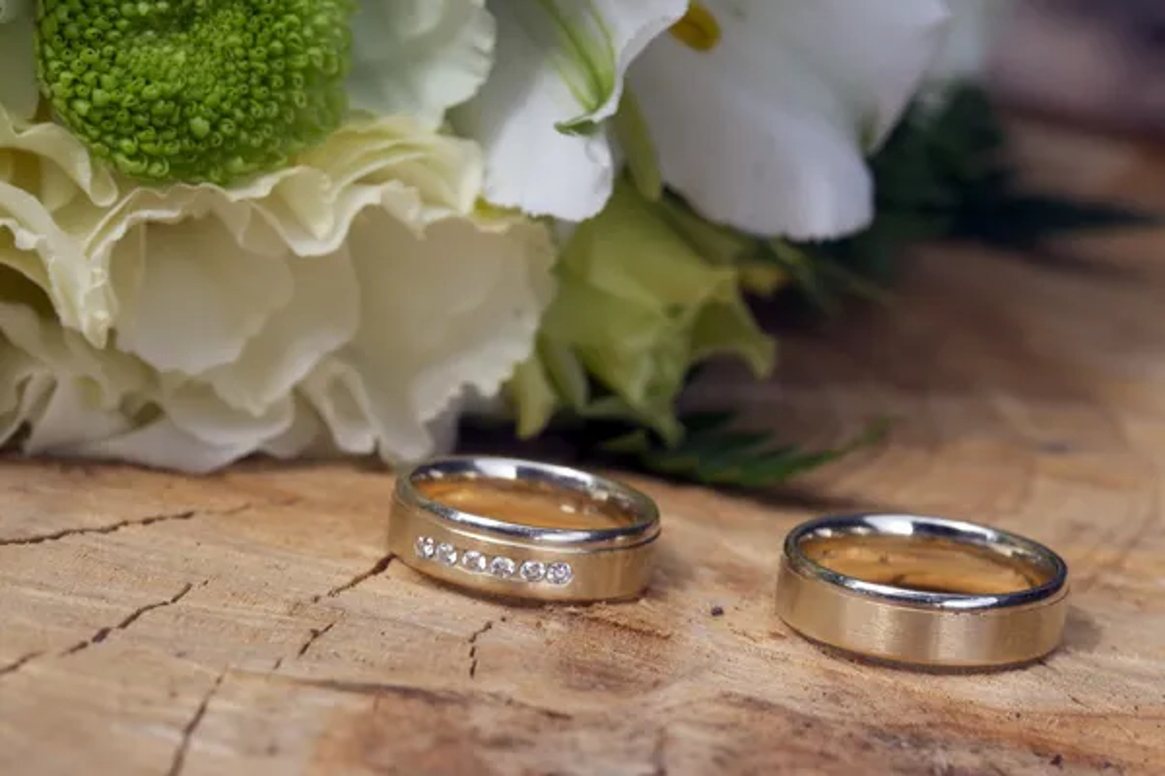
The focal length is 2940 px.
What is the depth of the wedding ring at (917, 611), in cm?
20.9
